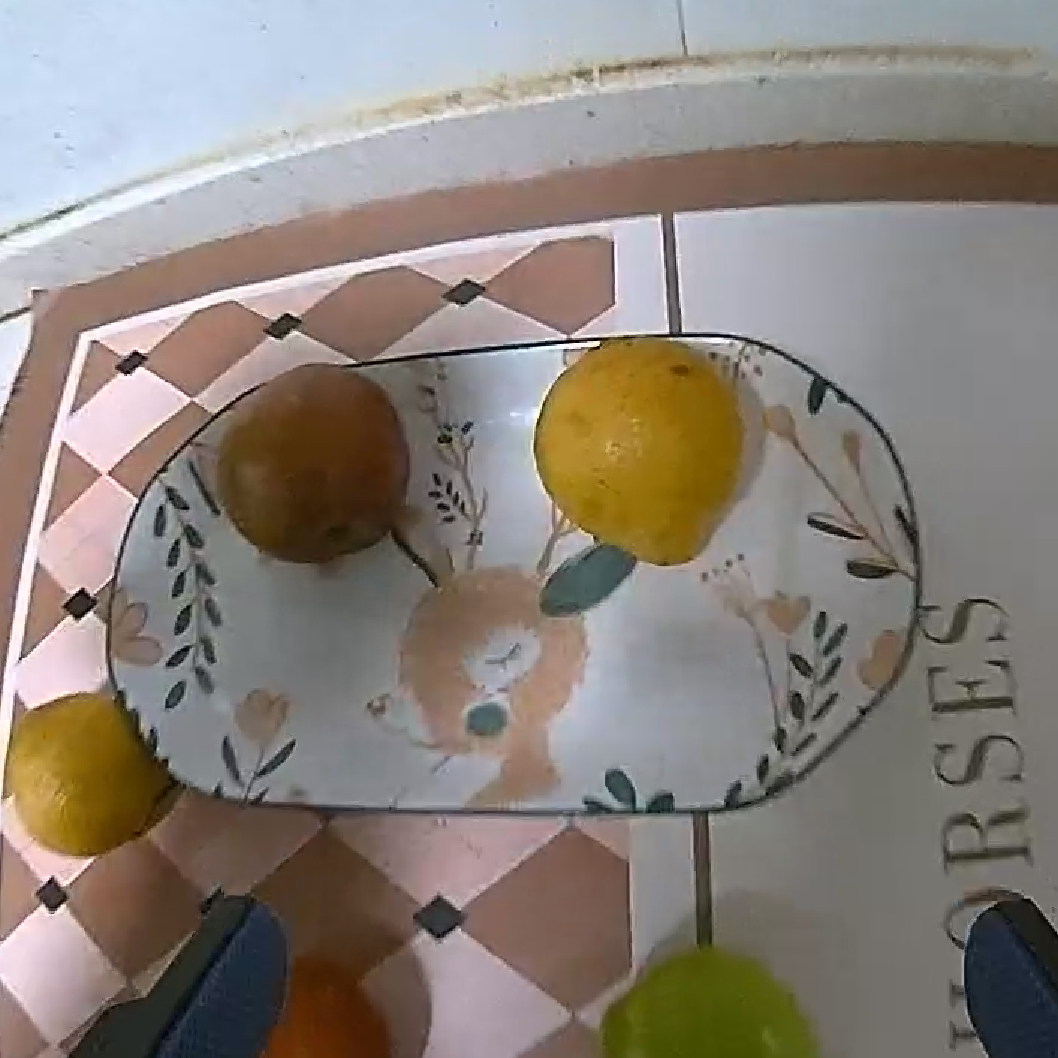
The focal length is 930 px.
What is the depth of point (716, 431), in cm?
26.2
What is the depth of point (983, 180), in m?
0.336
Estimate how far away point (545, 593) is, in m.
0.302
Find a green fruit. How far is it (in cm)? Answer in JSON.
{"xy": [708, 1054], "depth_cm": 21.7}
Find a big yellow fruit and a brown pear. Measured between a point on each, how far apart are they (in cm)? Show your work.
Big yellow fruit: pixel (638, 451), depth ≈ 25.7 cm
Brown pear: pixel (312, 463), depth ≈ 26.6 cm
Gap across the image ≈ 9.8 cm
Depth gap = 26.6 - 25.7 = 0.9 cm
Total distance = sqrt(gap across the image^2 + depth gap^2) = sqrt(9.8^2 + 0.9^2) = 9.8 cm
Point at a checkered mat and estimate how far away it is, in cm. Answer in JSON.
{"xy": [481, 867], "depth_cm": 28.7}
